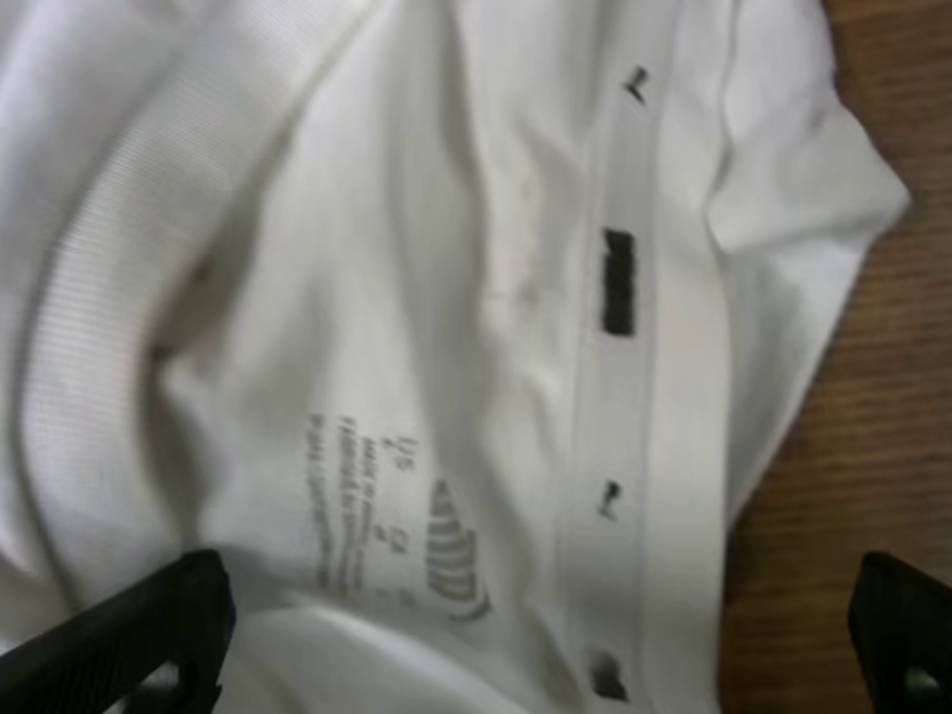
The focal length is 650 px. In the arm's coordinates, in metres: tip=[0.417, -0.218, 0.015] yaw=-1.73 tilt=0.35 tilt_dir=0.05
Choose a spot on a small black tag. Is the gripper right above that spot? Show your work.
Small black tag: pixel (617, 264)
Where the gripper would land: (548, 544)
Gap right in the picture ≈ 0.012 m
Gap up in the picture ≈ 0.047 m
Picture right, in the arm's axes = (cos(yaw), sin(yaw)) = (cos(-1.73), sin(-1.73)) = (-0.159, -0.987)
Picture up, in the arm's axes = (-sin(yaw), cos(yaw)) = (0.987, -0.159)
Move = gap right · picture right + gap up · picture up = 0.012 · (-0.159, -0.987) + 0.047 · (0.987, -0.159) = (0.044, -0.019) m
Target = tip + move = (0.417, -0.218) + (0.044, -0.019) = (0.461, -0.237) m
Distance to move = √(0.044² + (-0.019)²) = 0.048 m
Lined up (within 0.02 m)? 0.048 ≥ 0.02, so no
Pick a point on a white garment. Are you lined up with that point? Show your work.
White garment: pixel (322, 207)
Where the gripper would land: (548, 544)
Gap right in the picture ≈ -0.037 m
Gap up in the picture ≈ 0.057 m
Picture right, in the arm's axes = (cos(yaw), sin(yaw)) = (cos(-1.73), sin(-1.73)) = (-0.159, -0.987)
Picture up, in the arm's axes = (-sin(yaw), cos(yaw)) = (0.987, -0.159)
Move = gap right · picture right + gap up · picture up = -0.037 · (-0.159, -0.987) + 0.057 · (0.987, -0.159) = (0.062, 0.027) m
Target = tip + move = (0.417, -0.218) + (0.062, 0.027) = (0.479, -0.191) m
Distance to move = √(0.062² + 0.027²) = 0.068 m
Lined up (within 0.02 m)? 0.068 ≥ 0.02, so no
